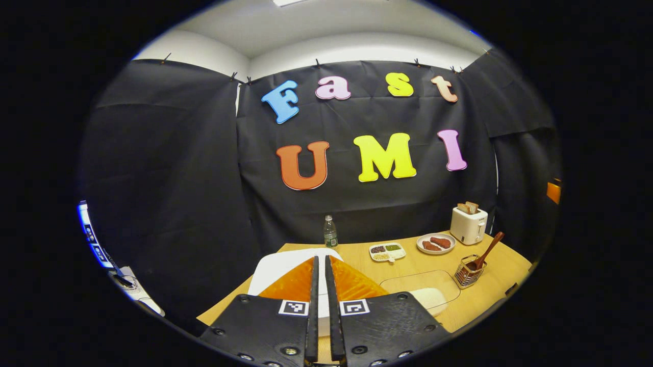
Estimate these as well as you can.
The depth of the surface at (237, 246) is 82.2 centimetres.
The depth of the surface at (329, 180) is 91.9 centimetres.
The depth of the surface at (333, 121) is 90.6 centimetres.
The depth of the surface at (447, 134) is 76.1 centimetres.
